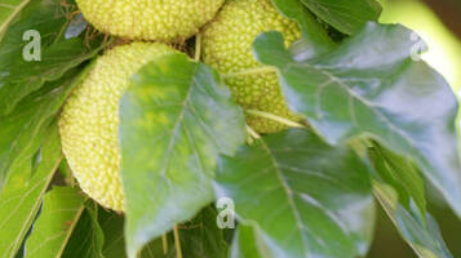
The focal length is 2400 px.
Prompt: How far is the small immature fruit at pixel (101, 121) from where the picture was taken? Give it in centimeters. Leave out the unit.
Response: 37

